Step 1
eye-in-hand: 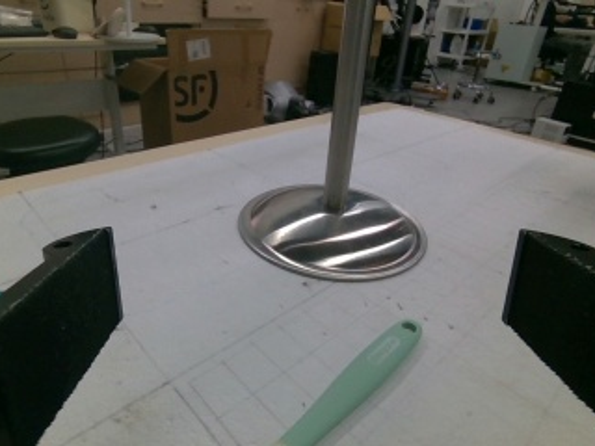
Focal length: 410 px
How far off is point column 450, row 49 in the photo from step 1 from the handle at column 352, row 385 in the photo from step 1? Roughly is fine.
5.7 metres
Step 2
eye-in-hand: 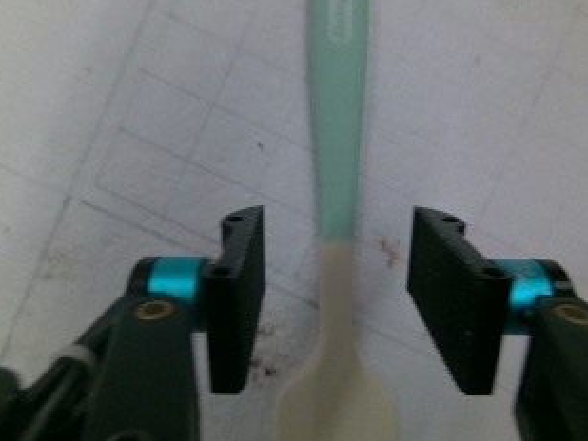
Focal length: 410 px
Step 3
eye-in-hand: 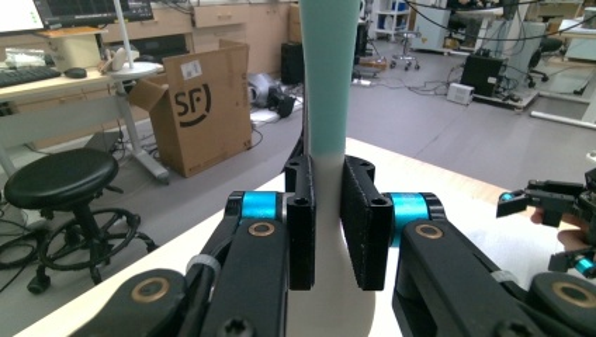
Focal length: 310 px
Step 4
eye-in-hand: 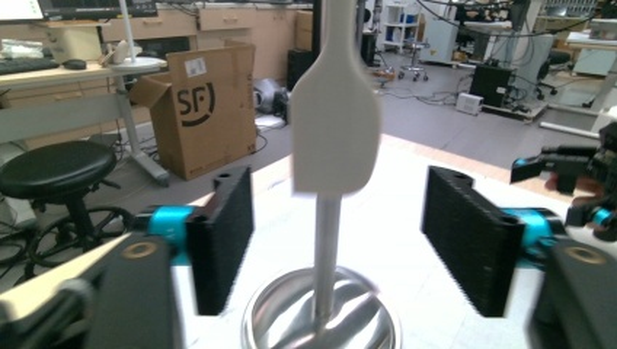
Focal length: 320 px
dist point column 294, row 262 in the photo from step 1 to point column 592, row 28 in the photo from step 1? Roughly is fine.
5.7 metres
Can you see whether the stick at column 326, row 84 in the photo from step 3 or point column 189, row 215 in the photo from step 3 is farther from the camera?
Point column 189, row 215 in the photo from step 3
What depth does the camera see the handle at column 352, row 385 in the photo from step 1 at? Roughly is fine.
0.2 metres
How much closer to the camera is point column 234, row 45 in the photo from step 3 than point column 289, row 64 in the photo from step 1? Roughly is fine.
1.6 metres
